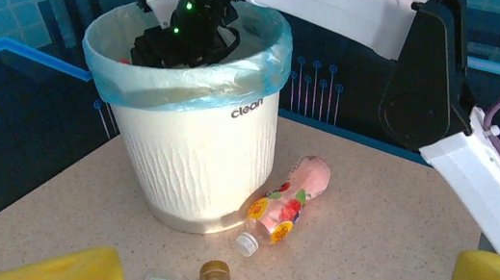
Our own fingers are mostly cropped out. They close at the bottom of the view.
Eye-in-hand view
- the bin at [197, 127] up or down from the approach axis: down
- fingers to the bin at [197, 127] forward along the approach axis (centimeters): 33.0
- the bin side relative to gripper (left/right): left
